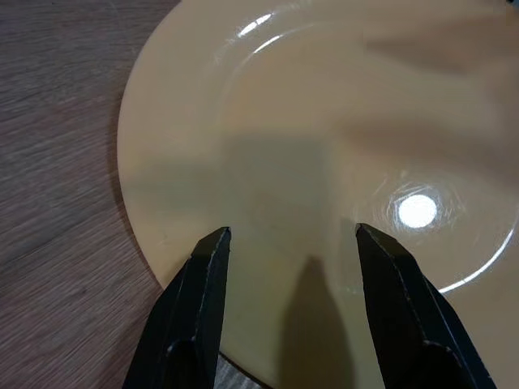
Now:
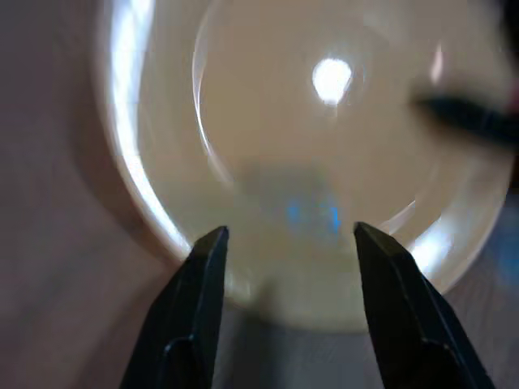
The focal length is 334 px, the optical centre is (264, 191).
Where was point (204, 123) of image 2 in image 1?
moved
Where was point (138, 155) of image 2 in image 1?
moved
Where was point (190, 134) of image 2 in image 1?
moved
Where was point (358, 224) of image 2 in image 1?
on the gripper
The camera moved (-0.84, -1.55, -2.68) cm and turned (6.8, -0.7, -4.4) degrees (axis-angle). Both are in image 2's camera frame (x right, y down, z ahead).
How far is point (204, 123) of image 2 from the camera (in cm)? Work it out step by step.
In image 1: it moved, so can't triangulate
Estimated depth: about 13.8 cm
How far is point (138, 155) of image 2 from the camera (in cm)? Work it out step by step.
In image 1: it moved, so can't triangulate
Estimated depth: about 12.9 cm
